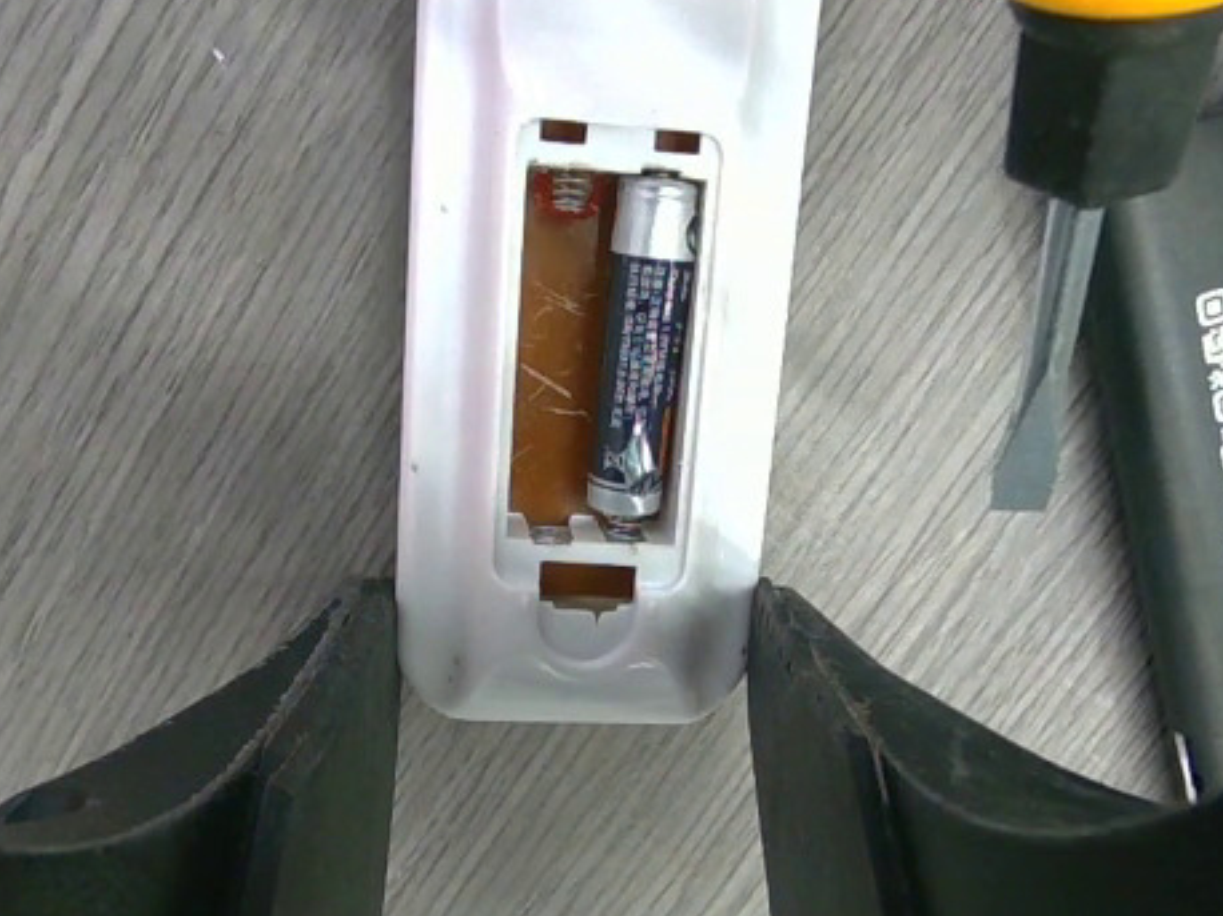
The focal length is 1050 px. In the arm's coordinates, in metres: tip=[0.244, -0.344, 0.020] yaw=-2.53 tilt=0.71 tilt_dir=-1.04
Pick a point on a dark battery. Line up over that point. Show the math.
Dark battery: at (655, 239)
Spot straight below the gripper: (577, 606)
Gap right in the image ~ 0.008 m
Gap up in the image ~ 0.050 m
Image right, in the arm's axes = (cos(yaw), sin(yaw)) = (cos(-2.53), sin(-2.53)) = (-0.819, -0.574)
Image up, in the arm's axes = (-sin(yaw), cos(yaw)) = (0.574, -0.819)
Move = gap right * image right + gap up * image up = 0.008 * (-0.819, -0.574) + 0.050 * (0.574, -0.819) = (0.022, -0.046) m
Target = tip + move = (0.244, -0.344) + (0.022, -0.046) = (0.266, -0.390) m
Length of the move = sqrt(0.022**2 + (-0.046)**2) = 0.051 m
Lined up before moving (within 0.02 m)? 0.051 >= 0.02, so no
